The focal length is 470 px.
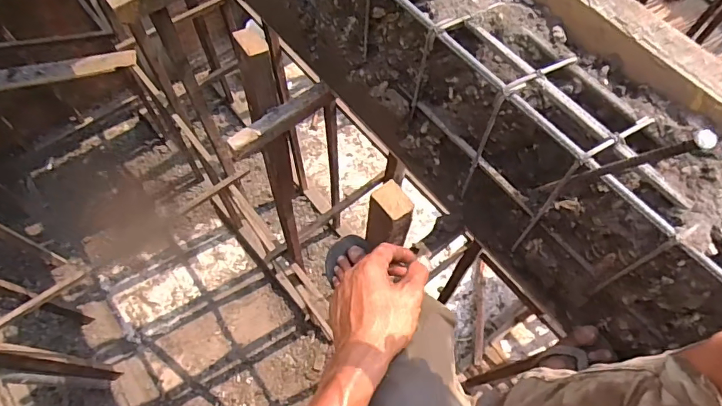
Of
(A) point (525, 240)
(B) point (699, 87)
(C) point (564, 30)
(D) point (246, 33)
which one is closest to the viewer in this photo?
(B) point (699, 87)

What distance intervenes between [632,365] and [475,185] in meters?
0.448

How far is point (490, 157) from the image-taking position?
87.8 cm

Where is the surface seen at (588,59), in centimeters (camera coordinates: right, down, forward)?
(35.4, -22.2, 72.4)

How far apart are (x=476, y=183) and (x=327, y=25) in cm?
44.2

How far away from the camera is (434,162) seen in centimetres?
97.7

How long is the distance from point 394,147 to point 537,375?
20.73 inches

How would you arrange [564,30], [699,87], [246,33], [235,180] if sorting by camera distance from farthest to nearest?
[235,180], [246,33], [564,30], [699,87]

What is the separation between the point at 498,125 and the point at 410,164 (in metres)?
0.240

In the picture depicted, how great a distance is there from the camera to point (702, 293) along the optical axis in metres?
0.646

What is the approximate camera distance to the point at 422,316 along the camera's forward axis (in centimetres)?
45.5

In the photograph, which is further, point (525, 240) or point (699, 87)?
point (525, 240)

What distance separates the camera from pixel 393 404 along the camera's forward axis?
1.306ft

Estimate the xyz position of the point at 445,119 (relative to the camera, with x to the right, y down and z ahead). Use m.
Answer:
(0.159, -0.156, 0.873)

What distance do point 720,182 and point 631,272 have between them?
6.58 inches

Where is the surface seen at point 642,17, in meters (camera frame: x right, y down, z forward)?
(0.421, -0.277, 0.695)

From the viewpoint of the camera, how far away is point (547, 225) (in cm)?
79.6

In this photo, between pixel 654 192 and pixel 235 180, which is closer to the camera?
pixel 654 192

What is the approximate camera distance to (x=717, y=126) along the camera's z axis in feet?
2.140

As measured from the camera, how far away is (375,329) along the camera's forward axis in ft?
1.357

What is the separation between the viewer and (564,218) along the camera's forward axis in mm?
758

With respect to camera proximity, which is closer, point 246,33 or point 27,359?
point 246,33

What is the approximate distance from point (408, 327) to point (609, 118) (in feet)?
1.617
